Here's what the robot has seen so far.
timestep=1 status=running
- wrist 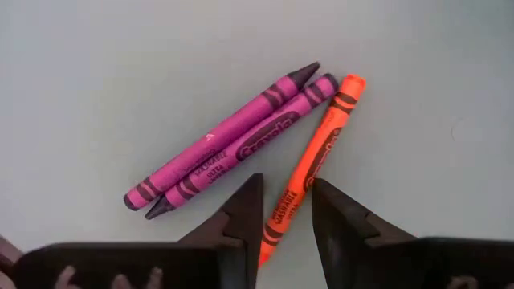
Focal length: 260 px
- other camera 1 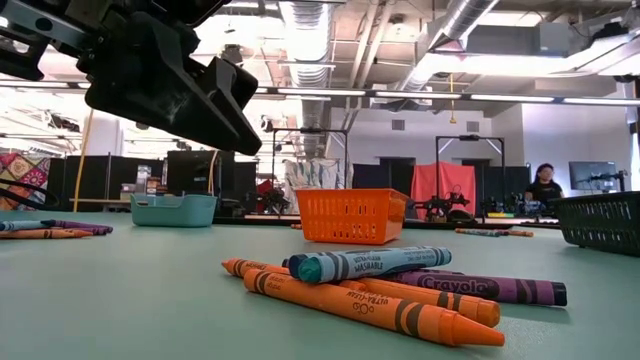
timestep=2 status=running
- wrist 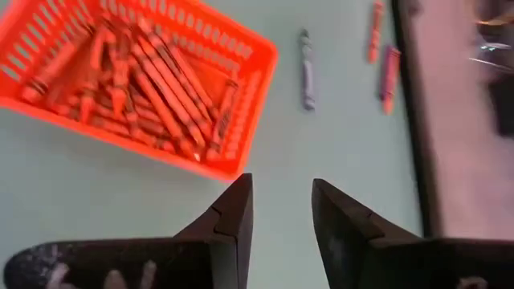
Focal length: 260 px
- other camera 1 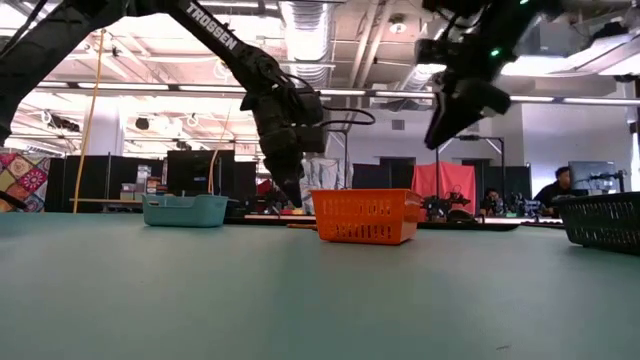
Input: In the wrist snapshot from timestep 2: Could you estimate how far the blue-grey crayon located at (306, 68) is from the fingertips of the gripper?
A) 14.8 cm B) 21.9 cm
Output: B
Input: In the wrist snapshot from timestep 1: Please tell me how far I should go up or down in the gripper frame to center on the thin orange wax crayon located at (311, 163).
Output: 1.4 cm up
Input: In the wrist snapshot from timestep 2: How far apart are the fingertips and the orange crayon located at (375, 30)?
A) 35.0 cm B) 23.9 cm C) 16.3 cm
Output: A
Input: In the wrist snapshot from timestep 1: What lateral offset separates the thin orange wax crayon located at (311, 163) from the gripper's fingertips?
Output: 1.0 cm right
